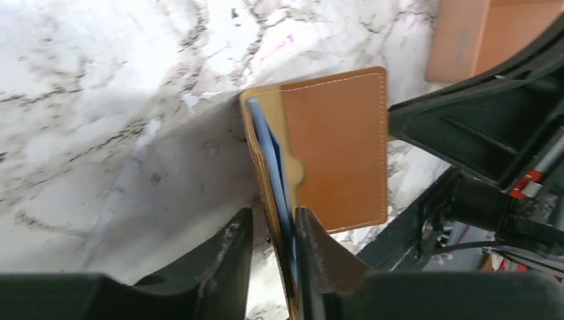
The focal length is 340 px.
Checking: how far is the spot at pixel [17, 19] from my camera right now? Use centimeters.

~10.8 cm

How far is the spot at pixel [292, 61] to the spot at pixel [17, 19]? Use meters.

~0.126 m

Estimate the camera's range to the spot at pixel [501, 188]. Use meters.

~0.202 m

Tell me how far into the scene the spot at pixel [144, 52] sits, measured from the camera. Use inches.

~5.4 in

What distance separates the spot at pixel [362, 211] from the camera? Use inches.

~8.1 in

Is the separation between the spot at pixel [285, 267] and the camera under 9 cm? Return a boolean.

false

